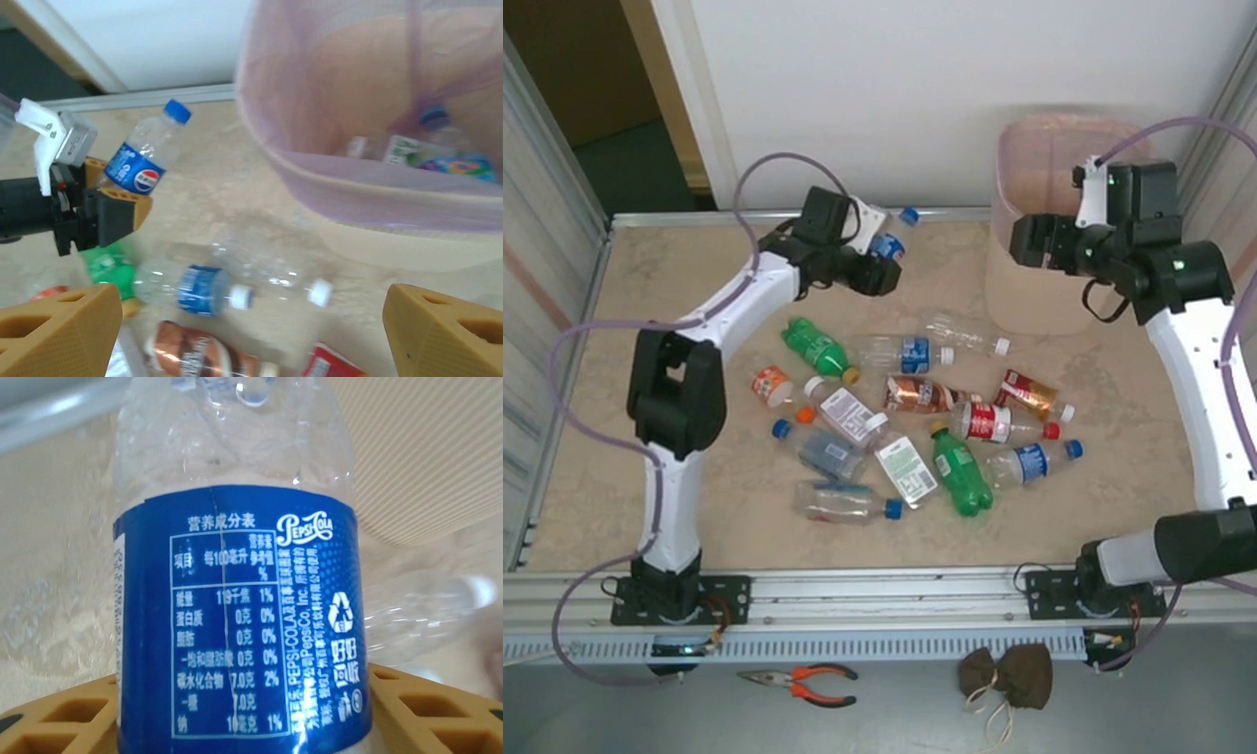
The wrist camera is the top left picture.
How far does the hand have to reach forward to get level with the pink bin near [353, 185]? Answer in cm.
It's 5.6cm.
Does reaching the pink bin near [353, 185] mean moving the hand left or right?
For the pink bin near [353, 185], it's right.
